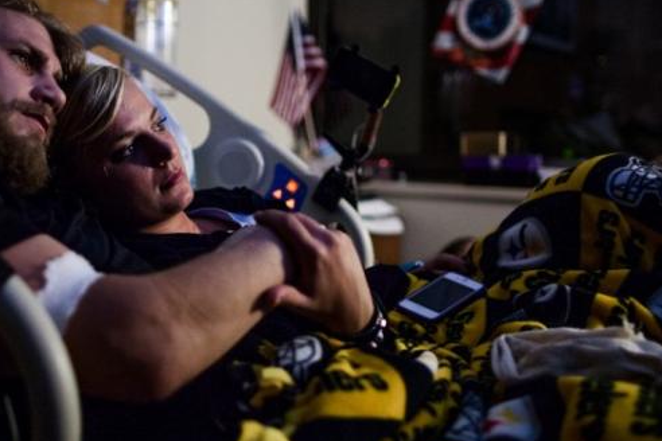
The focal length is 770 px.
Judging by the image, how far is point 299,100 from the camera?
3.30 m

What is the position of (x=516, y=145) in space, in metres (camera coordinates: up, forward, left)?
(0.33, 3.45, -0.80)

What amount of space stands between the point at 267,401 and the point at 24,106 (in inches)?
20.5

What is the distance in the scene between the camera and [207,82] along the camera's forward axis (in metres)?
2.94

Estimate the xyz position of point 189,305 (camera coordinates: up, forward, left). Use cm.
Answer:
(-8, 71, 13)

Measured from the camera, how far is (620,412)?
2.34 feet

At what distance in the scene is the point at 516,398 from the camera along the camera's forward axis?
0.86m

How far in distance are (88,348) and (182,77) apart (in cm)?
95

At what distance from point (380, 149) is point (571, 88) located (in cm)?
92

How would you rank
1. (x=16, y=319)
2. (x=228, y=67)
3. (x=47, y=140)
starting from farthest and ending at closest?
(x=228, y=67) → (x=47, y=140) → (x=16, y=319)

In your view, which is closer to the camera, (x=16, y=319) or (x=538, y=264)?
(x=16, y=319)

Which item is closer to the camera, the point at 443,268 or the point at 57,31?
the point at 57,31

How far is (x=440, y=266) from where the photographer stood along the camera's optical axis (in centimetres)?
147

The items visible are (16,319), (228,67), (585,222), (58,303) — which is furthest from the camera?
(228,67)

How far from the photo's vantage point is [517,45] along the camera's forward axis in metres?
3.41

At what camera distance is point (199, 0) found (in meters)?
2.86

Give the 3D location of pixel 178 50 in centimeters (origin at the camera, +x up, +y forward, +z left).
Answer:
(61, 275, 55)

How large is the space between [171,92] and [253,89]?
97 centimetres

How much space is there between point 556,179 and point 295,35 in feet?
7.14

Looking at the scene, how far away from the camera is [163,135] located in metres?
1.22

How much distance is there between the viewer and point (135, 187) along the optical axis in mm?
1177

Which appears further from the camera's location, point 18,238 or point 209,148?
point 209,148

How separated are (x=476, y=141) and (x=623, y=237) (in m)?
2.12
